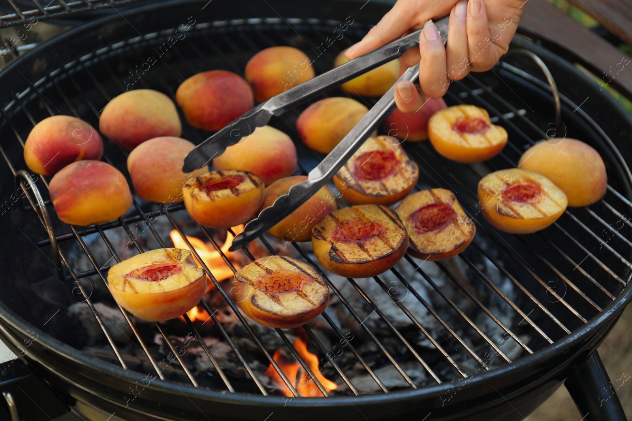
> At what distance from the camera does the grilled peach half located at (158, 283) appear? I need it in cm. Roughly is fine. Say it as you would aloud.
Fifty-four centimetres.
> How long is the grilled peach half located at (158, 283) in actual size? I need it in cm. Roughly is fine. Say it as you would aloud.
Seven centimetres.
> Let me know the depth of the whole peach located at (568, 168). I need it in cm. Roughly is fine. Say it as you would aloud.
Sixty-four centimetres.
> I'd like the real length of the whole peach located at (568, 168), please. I need it in cm. Roughly is fine. Say it as you would aloud.
Seven centimetres.
